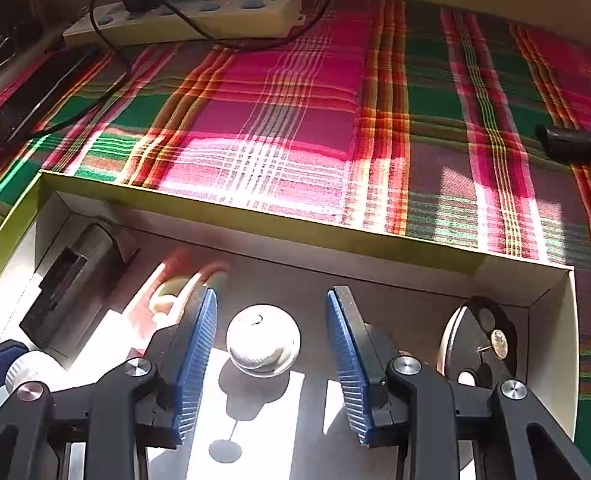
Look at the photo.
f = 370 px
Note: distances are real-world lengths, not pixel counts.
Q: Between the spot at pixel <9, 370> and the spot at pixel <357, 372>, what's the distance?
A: approx. 129 millimetres
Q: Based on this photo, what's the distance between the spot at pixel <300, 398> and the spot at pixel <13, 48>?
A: approx. 546 millimetres
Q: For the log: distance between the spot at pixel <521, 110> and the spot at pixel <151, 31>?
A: approx. 321 millimetres
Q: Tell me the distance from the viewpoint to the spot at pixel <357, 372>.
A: approx. 83 millimetres
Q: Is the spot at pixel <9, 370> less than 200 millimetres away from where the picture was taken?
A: yep
